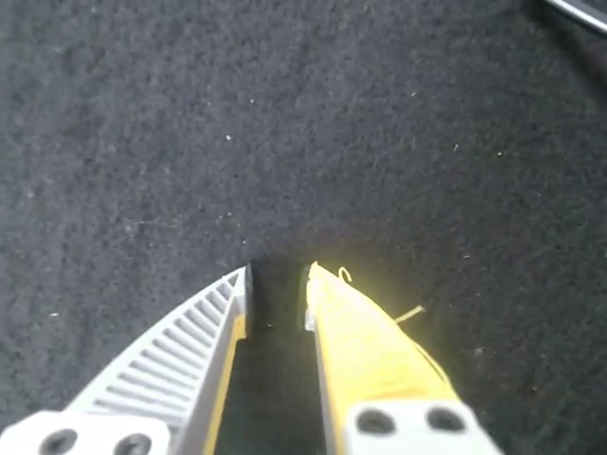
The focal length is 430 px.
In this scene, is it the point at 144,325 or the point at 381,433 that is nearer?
the point at 381,433

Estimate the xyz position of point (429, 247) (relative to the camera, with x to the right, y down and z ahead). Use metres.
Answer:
(0.044, 0.009, 0.139)

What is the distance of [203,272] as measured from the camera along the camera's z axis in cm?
14.1

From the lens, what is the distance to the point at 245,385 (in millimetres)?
138

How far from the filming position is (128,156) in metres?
0.14

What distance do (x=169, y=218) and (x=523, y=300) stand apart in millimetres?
117

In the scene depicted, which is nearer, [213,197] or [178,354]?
[178,354]

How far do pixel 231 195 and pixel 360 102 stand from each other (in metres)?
0.05

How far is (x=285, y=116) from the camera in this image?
0.14 meters

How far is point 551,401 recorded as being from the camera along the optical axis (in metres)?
0.14

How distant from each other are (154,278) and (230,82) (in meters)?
0.07

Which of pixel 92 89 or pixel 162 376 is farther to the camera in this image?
pixel 92 89

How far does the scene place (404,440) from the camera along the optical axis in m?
0.07

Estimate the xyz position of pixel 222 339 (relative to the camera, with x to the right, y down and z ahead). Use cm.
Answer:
(-1.6, 2.8, 9.9)

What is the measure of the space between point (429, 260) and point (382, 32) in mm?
73

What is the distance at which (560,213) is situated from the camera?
137 mm

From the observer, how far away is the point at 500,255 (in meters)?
0.14

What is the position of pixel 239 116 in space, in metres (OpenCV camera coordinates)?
(-0.017, -0.033, 0.136)

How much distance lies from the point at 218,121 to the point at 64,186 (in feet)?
0.17

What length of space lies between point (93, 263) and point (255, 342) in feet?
0.19

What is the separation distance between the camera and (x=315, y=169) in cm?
13.8
